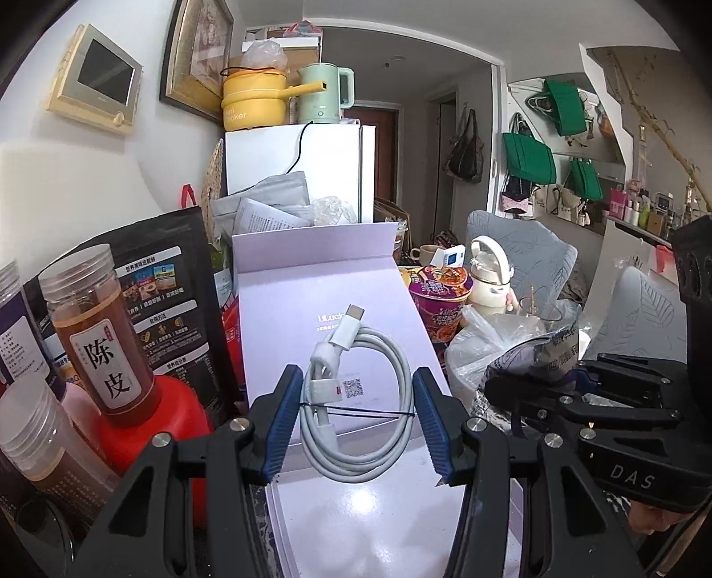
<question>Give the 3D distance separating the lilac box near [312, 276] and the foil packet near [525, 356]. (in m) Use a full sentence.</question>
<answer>The estimated distance from the foil packet near [525, 356] to the lilac box near [312, 276] is 0.289 m.</answer>
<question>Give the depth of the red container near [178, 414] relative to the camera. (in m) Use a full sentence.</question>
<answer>The camera sees the red container near [178, 414] at a depth of 0.156 m.</answer>
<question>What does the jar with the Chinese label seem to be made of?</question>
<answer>It seems to be made of clear plastic.</answer>
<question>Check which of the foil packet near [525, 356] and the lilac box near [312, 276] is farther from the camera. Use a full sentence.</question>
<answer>When the foil packet near [525, 356] and the lilac box near [312, 276] are compared by camera distance, the farther is the lilac box.</answer>
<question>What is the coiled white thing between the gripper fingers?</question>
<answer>A USB cable</answer>
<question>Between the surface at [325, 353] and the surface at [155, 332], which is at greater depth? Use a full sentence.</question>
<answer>For the surface at [325, 353] versus the surface at [155, 332], the deeper object is the surface at [155, 332].</answer>
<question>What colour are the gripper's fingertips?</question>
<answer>The gripper's fingertips are blue.</answer>
